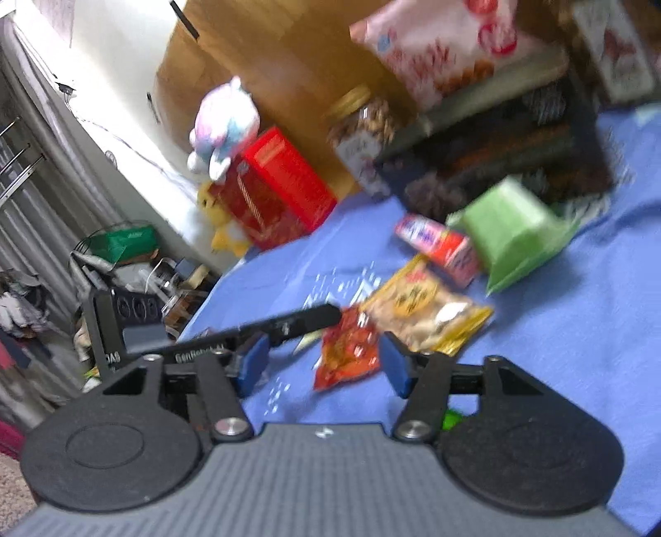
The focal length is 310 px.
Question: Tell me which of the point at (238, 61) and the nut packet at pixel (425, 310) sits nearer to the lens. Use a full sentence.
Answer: The nearer to the camera, of the point at (238, 61) and the nut packet at pixel (425, 310), is the nut packet at pixel (425, 310).

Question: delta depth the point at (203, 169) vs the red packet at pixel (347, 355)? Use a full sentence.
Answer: Depth-wise, the point at (203, 169) exceeds the red packet at pixel (347, 355) by 0.345 m.

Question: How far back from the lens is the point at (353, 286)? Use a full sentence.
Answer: Along the camera's viewing axis, the point at (353, 286) is 0.296 m out.

